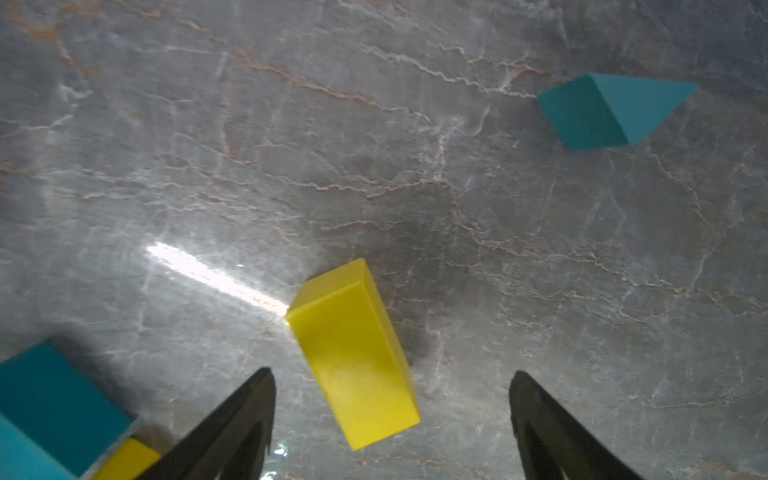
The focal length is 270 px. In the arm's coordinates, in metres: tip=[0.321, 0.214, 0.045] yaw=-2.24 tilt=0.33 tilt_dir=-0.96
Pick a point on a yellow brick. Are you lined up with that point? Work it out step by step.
Yellow brick: pixel (337, 317)
Where the gripper would land: (388, 377)
Offset right in the picture ≈ -0.018 m
Offset up in the picture ≈ 0.023 m
Picture right, in the arm's axes = (cos(yaw), sin(yaw)) = (cos(-2.24), sin(-2.24)) = (-0.620, -0.784)
Picture up, in the arm's axes = (-sin(yaw), cos(yaw)) = (0.784, -0.620)
Move = offset right × picture right + offset up × picture up = -0.018 × (-0.620, -0.784) + 0.023 × (0.784, -0.620) = (0.029, 0.000) m
Target = tip + move = (0.321, 0.214) + (0.029, 0.000) = (0.350, 0.214) m
Distance to move = √(0.029² + 0.000²) = 0.029 m
Lined up (within 0.02 m)? 0.029 ≥ 0.02, so no
